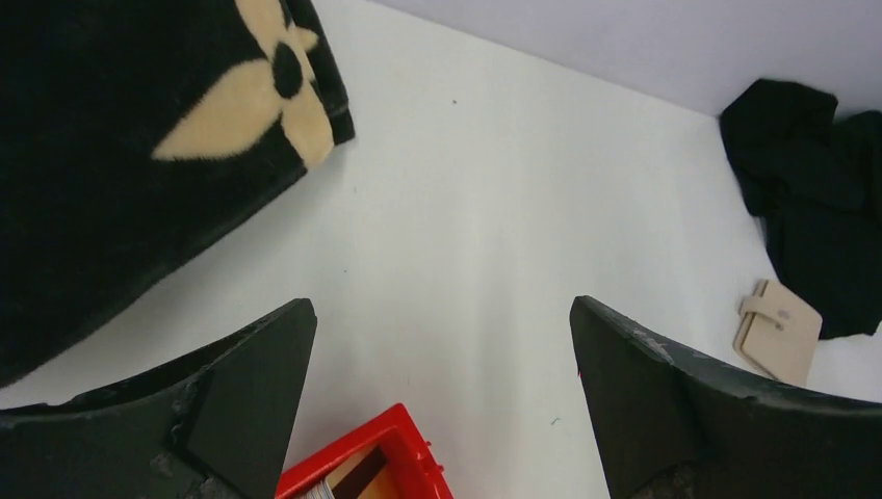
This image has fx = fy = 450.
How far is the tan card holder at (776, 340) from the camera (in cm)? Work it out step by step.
Real span ≈ 8.4 cm
Edge pixels: (742, 320), (817, 343)
Span in the image = √((817 - 742)² + (343 - 320)²) = 78 px
Distance from the camera = focal length · real span / span in the image = 450 · 8.4 / 78 = 48.5 cm
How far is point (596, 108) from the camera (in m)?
0.51
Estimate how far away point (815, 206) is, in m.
0.54
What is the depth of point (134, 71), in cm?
17.0
